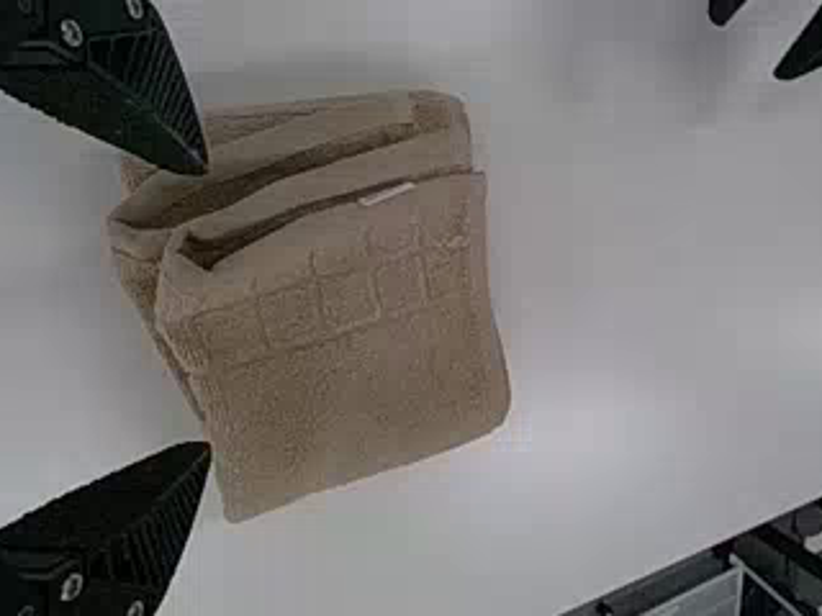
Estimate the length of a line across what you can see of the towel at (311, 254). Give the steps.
Physical span ≈ 19.6 cm
Endpoints: (262, 109), (385, 468)
Apparent span = √((385 − 262)² + (468 − 109)²) = 379 px
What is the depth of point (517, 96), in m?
0.333
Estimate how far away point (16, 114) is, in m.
0.244
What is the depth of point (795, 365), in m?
0.508
